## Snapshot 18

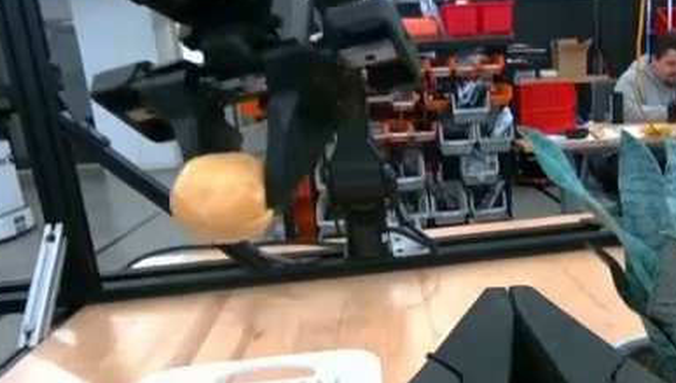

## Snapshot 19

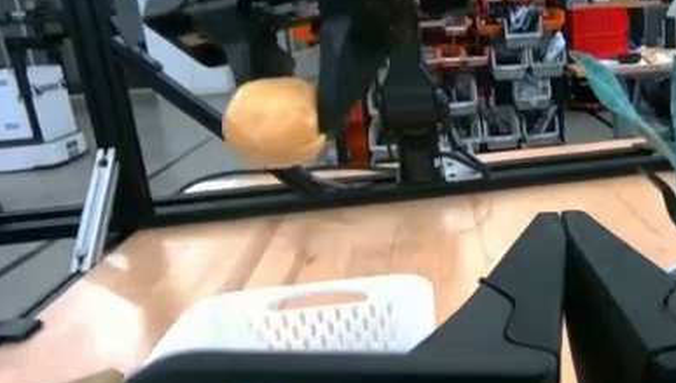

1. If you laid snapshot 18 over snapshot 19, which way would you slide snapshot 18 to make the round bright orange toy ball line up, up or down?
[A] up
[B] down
A
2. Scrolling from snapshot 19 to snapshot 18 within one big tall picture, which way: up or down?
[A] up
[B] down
A
